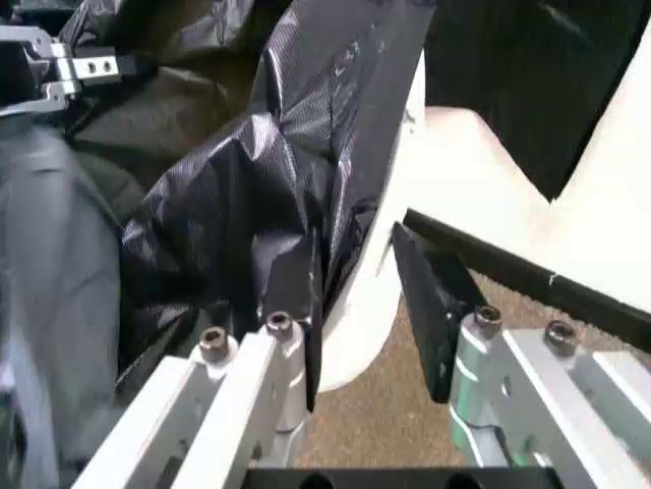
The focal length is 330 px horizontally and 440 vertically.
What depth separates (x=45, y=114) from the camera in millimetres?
207

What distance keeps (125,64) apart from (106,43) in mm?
15

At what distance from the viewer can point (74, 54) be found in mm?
223

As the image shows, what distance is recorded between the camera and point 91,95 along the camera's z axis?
24.0cm

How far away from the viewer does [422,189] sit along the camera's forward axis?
530 mm

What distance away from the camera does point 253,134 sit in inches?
5.35

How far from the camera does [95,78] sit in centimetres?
23.0

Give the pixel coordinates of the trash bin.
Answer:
[478,251]

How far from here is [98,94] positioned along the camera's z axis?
0.243m

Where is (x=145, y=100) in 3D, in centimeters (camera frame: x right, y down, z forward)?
(-13.7, -8.5, 25.7)

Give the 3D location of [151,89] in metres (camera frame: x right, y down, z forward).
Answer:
(-0.135, -0.093, 0.260)

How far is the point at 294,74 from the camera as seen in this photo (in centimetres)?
13.2
